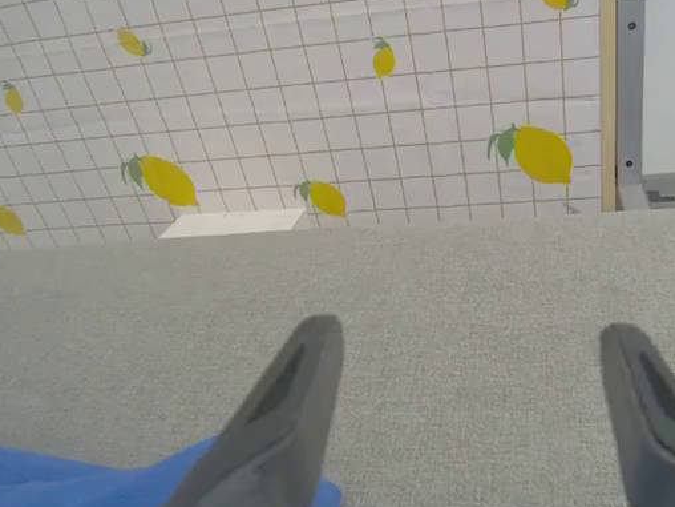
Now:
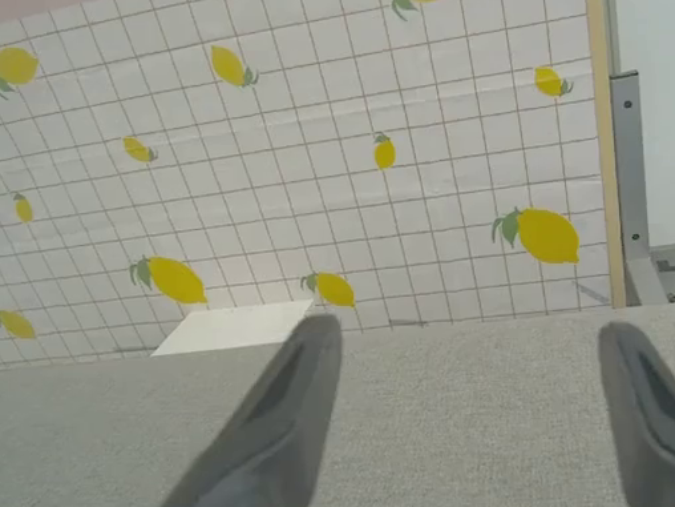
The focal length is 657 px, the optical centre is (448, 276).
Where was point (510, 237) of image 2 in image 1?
[506, 154]
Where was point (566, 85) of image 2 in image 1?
out of view
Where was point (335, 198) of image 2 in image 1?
[331, 105]
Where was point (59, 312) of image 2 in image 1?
[48, 208]
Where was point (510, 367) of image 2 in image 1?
[502, 255]
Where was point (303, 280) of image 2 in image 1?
[296, 187]
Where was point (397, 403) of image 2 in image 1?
[392, 282]
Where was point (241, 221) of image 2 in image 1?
[235, 124]
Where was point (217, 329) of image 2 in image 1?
[208, 232]
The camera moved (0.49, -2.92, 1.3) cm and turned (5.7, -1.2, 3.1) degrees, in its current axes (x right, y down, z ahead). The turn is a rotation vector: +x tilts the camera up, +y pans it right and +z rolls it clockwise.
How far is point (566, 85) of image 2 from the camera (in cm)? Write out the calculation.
Same point in image 1: out of view, so can't triangulate
Estimated depth ~ 83.9 cm
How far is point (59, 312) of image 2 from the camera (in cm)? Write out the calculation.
Same point in image 1: (48, 208)
Lens distortion: small
With the camera's turn undone = (48, 208) rotated by (-5.7, 1.2, -3.1) degrees = (67, 295)
Parallax in y = 295 - 312 = -17 px
Pixels from centre = 295 - 276 = 19 px
Depth = (focal length * move down - pixels from centre * move ahead) / parallax = (657 * (-2.92) - 19 * 1.3) / (-17) = (-1918.44 - 24.7) / (-17) = -1943.14 / (-17) = 114.3 cm
